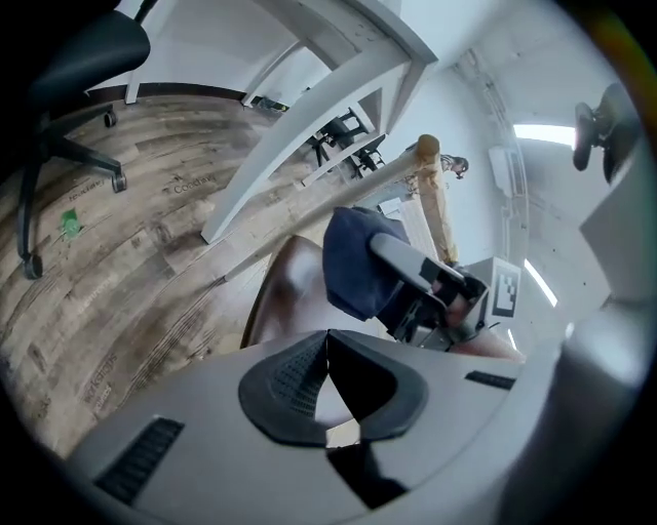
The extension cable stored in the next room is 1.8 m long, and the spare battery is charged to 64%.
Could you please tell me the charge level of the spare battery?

64%

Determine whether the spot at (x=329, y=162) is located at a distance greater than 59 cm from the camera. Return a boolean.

True

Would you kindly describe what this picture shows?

A wide, tilted view from above a grey gripper with black fingers shows a room with a wood-look floor, a black wheeled office chair, white angled supports, a brown rounded seat-like object and a dark blue cloth near some equipment.

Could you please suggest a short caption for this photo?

Fisheye view of a robotics workspace

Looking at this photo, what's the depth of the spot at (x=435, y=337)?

Looks like 12.5 cm.

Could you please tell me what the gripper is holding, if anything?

The gripper does not appear to be holding anything.

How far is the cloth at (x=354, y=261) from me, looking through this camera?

Somewhere near 15.8 cm.

